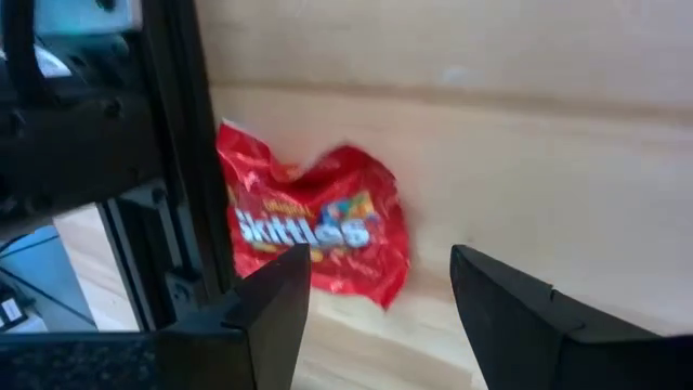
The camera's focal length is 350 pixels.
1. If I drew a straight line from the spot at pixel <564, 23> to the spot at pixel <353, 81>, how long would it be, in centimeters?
It comes to 5.6 centimeters.
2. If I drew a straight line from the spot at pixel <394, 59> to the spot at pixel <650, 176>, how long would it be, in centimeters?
It comes to 7.1 centimeters.
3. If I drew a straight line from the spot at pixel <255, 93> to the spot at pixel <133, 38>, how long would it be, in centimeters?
It comes to 4.1 centimeters.
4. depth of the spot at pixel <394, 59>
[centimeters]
Somewhere near 10.0 centimeters.
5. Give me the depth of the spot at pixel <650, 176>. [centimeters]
8.3 centimeters, roughly.
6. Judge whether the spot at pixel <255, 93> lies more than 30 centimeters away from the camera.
No.
